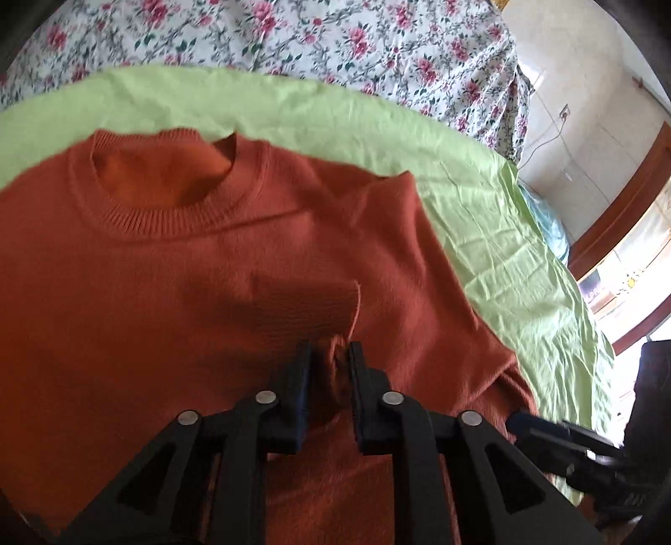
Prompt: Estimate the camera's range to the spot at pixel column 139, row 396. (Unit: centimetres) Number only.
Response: 9

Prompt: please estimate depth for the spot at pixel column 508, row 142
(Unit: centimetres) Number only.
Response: 50

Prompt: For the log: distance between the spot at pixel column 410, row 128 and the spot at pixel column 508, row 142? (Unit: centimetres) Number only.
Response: 42

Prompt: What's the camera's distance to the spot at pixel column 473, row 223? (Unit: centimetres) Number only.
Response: 28

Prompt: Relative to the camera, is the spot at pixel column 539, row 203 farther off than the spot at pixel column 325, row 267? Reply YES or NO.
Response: YES.

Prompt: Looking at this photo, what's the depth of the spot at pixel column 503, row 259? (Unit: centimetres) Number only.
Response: 27

